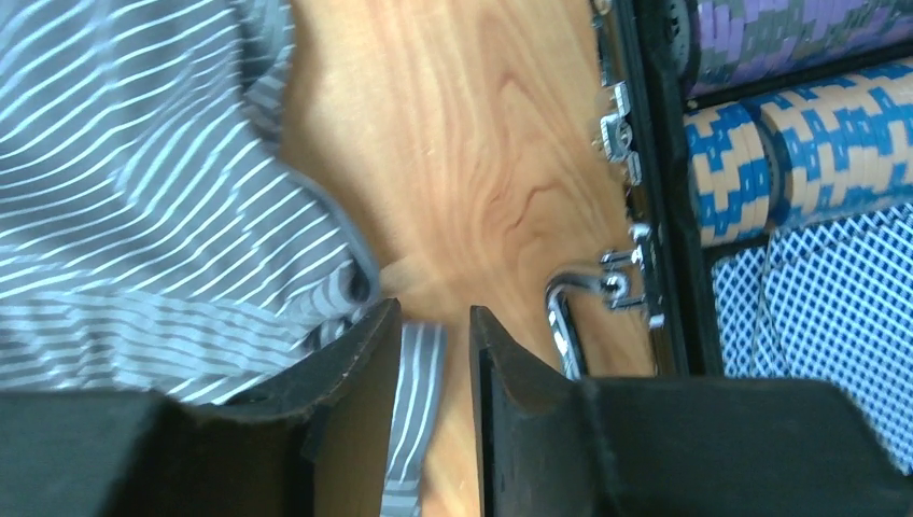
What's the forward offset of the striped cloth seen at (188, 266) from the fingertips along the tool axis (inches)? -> Along the tool axis, the striped cloth seen at (188, 266) sits beyond the tool tip by 1.4 in.
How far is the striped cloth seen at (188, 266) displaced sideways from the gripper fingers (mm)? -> Taken left-right from the claw, the striped cloth seen at (188, 266) is located 102 mm left.
